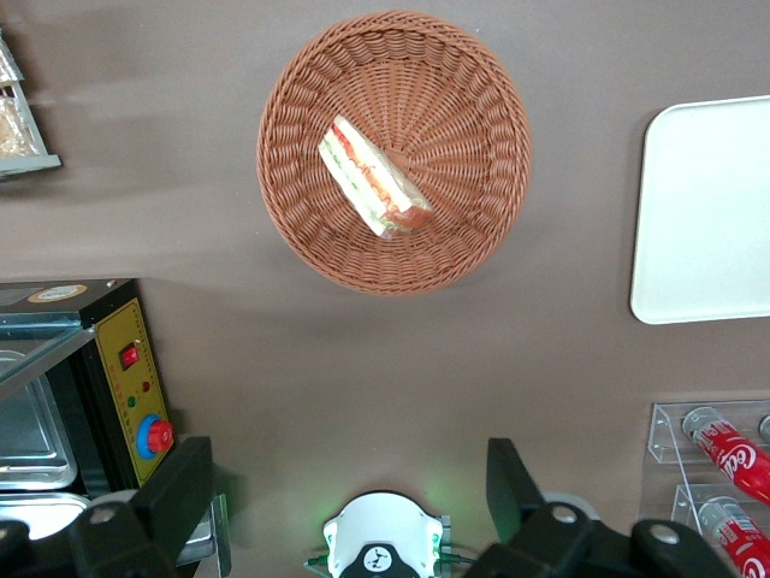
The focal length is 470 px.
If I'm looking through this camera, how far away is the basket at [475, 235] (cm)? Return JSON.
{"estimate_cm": 54.3}

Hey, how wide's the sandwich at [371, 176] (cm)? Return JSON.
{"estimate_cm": 5.6}

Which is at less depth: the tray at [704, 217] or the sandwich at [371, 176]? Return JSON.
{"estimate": "sandwich"}

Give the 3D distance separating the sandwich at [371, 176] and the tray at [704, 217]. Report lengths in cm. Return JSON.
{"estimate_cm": 41.1}

